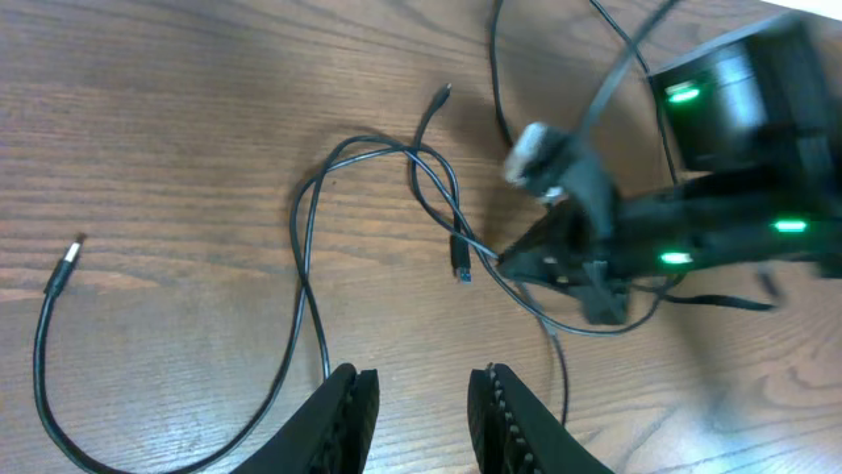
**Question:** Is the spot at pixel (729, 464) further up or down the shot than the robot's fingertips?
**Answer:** down

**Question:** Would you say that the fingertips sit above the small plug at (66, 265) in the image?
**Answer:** no

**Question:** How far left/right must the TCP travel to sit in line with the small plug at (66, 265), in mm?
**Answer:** left by 231

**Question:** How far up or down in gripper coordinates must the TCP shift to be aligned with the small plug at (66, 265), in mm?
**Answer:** down by 64

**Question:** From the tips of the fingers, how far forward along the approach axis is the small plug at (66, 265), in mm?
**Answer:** 166

